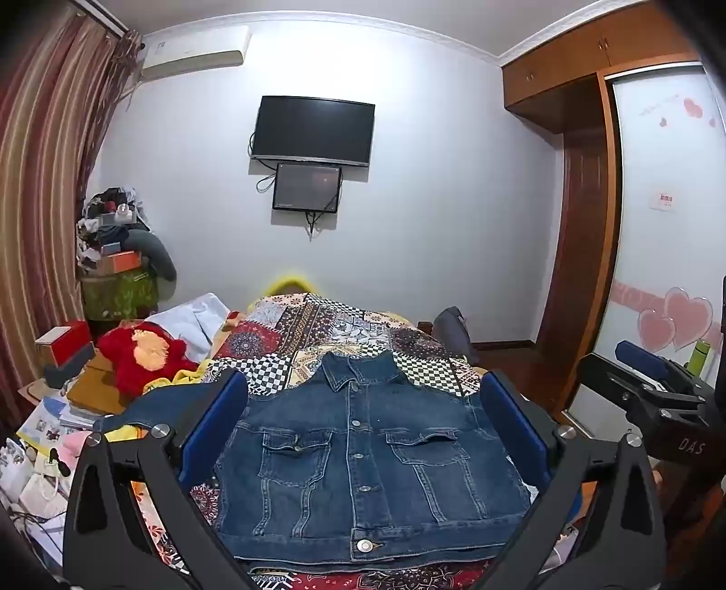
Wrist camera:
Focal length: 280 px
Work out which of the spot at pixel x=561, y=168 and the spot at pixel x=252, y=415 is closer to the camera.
spot at pixel x=252, y=415
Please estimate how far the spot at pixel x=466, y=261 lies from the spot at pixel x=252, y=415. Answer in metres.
1.9
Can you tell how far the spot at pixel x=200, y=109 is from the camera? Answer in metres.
1.4
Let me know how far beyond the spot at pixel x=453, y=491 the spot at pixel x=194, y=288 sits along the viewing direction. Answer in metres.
1.4
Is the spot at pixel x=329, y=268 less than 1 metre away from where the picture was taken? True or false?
false
